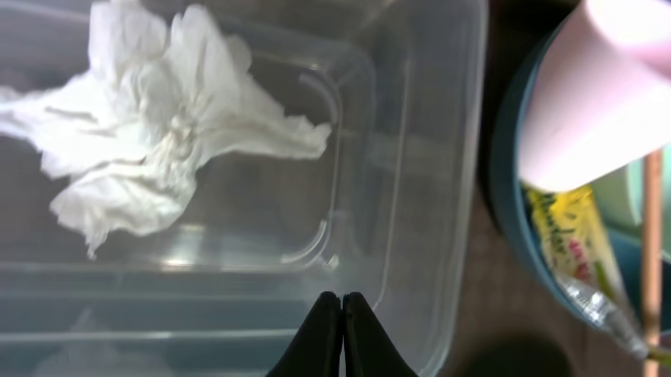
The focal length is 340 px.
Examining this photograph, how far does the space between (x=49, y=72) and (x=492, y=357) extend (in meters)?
0.299

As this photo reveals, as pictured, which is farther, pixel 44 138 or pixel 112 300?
pixel 112 300

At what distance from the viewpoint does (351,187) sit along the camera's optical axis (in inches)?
7.68

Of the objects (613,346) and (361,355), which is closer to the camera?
(361,355)

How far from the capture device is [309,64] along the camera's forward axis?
7.39 inches

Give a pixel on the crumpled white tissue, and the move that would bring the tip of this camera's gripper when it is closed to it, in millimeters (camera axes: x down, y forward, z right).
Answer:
(169,116), offset (-63, 42, -68)

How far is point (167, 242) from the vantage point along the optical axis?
6.74 inches

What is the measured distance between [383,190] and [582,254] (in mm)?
126

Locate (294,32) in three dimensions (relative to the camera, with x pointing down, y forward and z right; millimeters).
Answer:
(-85, 186, -24)

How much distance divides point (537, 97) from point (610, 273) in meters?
0.115

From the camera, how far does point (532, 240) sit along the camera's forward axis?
0.582 feet

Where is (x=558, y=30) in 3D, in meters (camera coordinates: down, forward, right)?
(-0.076, 0.161, 0.105)

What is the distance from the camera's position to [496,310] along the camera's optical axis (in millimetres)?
227

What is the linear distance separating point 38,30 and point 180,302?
0.472 feet

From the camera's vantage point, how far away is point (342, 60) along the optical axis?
0.633ft

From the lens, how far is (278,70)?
0.183 metres

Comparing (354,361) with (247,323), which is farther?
(247,323)

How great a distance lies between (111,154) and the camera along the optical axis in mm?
137
